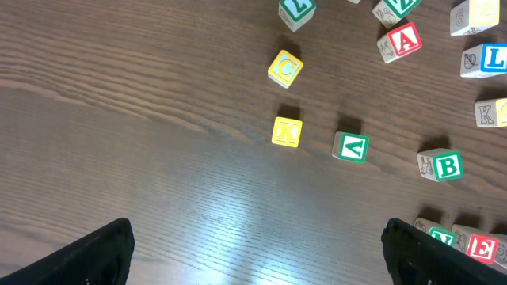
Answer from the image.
Before the grasp: does the yellow-faced cube at column 286, row 66 fit within a 7 centimetres grip aperture?
Yep.
For this image, determine the depth of the yellow-faced cube at column 286, row 66. Give it in cm. Don't use digits.
Twenty-eight centimetres.
